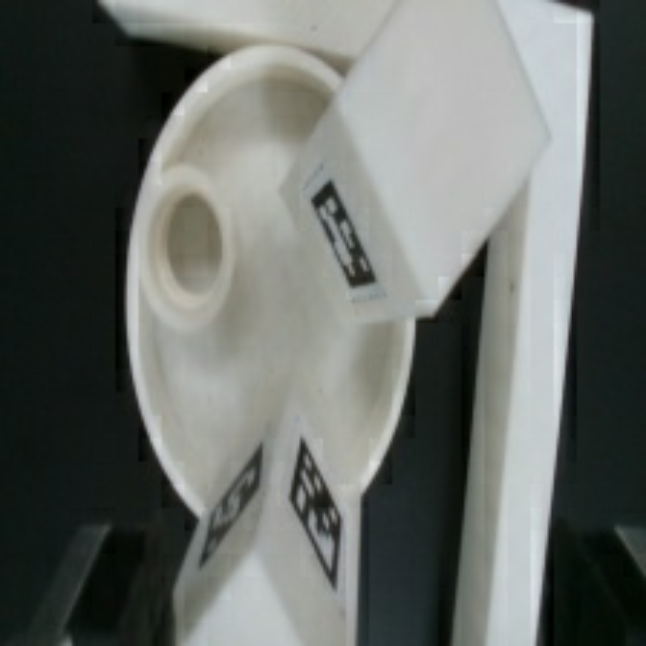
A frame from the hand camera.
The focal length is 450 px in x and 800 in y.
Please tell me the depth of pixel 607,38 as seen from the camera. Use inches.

7.8 in

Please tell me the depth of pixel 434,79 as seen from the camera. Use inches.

4.0 in

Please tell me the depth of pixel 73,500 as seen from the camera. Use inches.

7.4 in

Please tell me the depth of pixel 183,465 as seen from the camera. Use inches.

6.6 in

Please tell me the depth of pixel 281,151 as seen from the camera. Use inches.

7.2 in

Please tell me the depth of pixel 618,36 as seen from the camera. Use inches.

7.8 in

